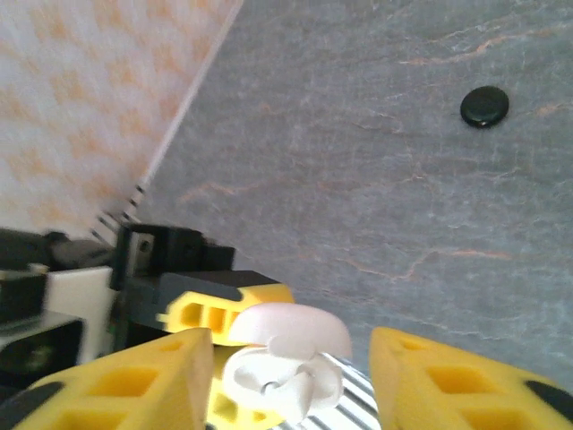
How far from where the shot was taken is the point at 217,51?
66.5 cm

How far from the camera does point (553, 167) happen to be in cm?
36.2

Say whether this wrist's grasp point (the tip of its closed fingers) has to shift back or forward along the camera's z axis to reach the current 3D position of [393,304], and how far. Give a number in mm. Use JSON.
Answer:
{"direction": "forward", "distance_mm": 307}

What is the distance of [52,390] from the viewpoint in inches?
2.42

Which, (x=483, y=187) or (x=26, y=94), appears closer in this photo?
(x=483, y=187)

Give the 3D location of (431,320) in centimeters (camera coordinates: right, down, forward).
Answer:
(15.3, 11.7, 37.8)

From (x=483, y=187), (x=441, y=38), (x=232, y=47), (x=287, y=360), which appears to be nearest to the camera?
(x=287, y=360)

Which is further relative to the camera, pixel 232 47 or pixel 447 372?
pixel 232 47

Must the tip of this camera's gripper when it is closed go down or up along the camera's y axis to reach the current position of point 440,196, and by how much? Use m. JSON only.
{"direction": "up", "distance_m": 0.053}

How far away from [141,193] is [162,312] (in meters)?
0.586

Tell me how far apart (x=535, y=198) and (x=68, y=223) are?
0.739 m

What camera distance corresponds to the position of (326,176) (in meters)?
0.483

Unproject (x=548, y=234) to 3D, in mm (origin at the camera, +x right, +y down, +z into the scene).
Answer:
(260, 22, 349)

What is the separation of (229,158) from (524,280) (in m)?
0.434

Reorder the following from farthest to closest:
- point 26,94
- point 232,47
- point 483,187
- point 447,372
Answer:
point 232,47
point 26,94
point 483,187
point 447,372

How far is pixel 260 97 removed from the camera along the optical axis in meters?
0.580

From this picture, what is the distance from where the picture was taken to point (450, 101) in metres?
0.430

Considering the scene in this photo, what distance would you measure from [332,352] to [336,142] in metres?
0.399

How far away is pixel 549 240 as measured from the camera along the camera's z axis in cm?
34.7

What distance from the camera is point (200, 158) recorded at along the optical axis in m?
0.608

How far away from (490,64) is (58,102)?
0.642 meters

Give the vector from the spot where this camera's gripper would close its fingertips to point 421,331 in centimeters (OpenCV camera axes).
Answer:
(14.3, 9.5, 28.6)

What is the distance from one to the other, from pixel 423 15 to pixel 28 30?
56.7cm

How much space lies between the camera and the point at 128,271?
0.527ft

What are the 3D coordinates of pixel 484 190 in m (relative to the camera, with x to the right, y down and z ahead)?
(0.216, -0.024, 0.387)

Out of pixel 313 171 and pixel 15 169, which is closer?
pixel 313 171

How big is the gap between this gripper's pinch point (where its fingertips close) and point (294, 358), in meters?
0.027
